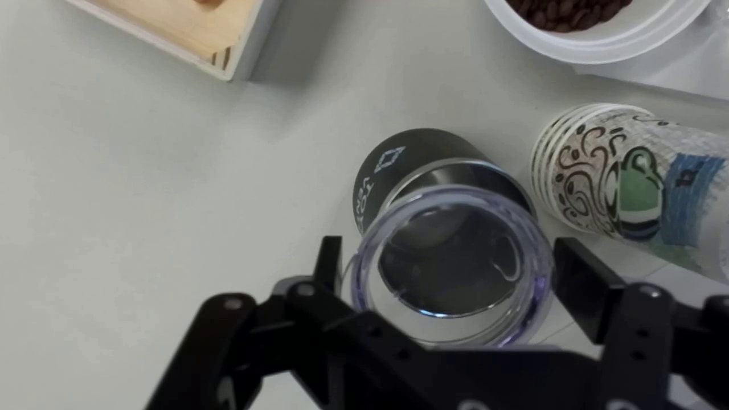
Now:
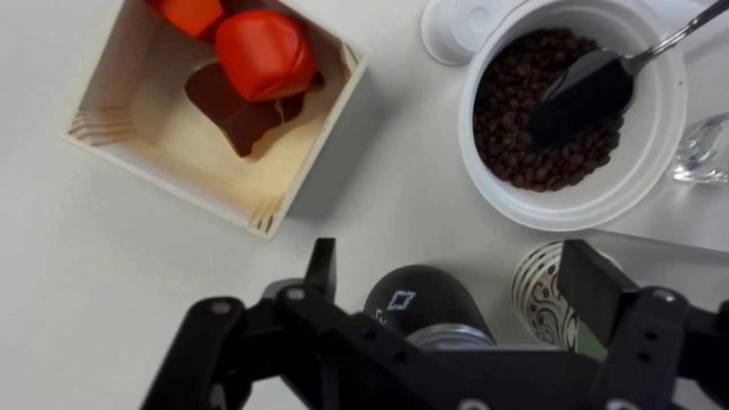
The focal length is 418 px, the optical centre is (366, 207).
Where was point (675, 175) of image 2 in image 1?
[727, 16]
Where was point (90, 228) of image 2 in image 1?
[22, 102]
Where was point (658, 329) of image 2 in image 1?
on the gripper
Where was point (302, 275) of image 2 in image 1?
[282, 158]
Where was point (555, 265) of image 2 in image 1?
[584, 124]
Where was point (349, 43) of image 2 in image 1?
out of view
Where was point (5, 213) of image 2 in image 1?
out of view
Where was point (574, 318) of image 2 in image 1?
[614, 169]
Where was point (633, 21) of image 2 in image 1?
out of view
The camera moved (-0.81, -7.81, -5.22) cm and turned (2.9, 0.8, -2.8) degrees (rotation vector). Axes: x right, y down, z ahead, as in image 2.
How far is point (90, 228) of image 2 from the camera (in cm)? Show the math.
In image 1: (22, 102)
Lens distortion: small
Without the rotation = (22, 102) rotated by (-2.9, -0.8, 2.8) degrees = (22, 106)
Parallax in y = 106 - 228 = -122 px
Pixels from centre = 106 - 207 = -101 px
Depth = (focal length × move down - pixels from centre × move ahead) / parallax = (418 × (-7.81) - (-101) × (-5.22)) / (-122) = (-3264.58 - 527.22) / (-122) = -3791.8 / (-122) = 31.1 cm
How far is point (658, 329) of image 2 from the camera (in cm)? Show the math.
In image 1: it moves with the camera, so can't triangulate
Depth ≈ 9.3 cm
